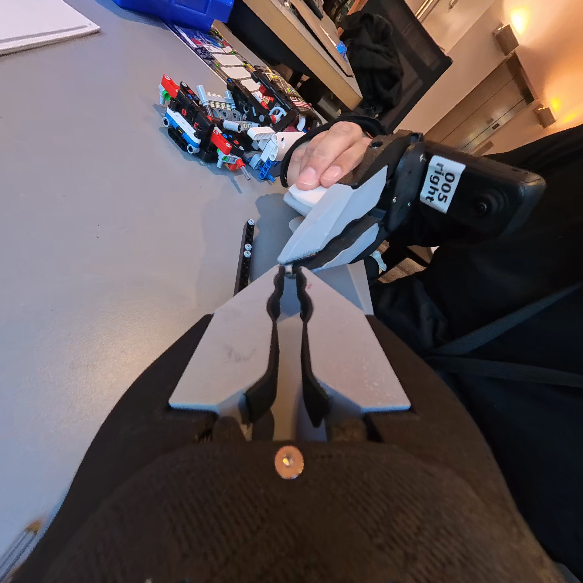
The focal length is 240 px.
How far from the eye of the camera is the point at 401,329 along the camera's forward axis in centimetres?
32.7

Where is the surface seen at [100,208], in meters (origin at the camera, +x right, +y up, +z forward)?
(-0.122, 0.053, 0.156)

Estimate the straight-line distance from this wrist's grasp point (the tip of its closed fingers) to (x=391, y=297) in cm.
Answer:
27.1

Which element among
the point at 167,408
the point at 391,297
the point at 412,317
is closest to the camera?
the point at 167,408

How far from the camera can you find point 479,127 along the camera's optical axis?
4.760 m

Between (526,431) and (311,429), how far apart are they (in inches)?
7.58

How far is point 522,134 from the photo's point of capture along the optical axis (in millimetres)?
4675

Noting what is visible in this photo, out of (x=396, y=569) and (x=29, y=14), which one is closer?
(x=396, y=569)

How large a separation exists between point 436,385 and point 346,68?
2.562 ft

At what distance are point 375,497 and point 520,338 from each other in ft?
0.878

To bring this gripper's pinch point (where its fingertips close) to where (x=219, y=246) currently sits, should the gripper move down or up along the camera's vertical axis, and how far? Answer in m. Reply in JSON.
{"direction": "up", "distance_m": 0.022}

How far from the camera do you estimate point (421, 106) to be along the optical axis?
436.4 centimetres

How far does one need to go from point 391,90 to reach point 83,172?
4.378 feet

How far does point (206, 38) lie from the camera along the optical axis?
0.395 metres

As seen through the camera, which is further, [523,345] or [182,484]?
[523,345]

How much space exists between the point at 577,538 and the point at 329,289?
0.287 metres

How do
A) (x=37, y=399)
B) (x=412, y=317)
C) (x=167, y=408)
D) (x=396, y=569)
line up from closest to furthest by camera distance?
(x=396, y=569)
(x=167, y=408)
(x=37, y=399)
(x=412, y=317)

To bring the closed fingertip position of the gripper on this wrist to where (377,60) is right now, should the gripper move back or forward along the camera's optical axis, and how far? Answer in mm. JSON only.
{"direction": "forward", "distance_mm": 812}

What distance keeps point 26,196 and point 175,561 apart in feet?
0.609

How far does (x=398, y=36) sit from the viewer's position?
1.070 m

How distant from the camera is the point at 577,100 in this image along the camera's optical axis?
12.704ft

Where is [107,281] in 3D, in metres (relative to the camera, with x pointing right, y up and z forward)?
(-0.104, 0.005, 0.139)

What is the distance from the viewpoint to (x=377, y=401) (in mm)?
65

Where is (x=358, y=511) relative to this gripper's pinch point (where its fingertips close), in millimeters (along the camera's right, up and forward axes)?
(12, -54, -109)

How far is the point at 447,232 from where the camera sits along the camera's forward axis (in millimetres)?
355

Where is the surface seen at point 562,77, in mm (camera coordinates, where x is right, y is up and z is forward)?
(4240, 3346, 3832)

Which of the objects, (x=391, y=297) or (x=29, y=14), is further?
(x=391, y=297)
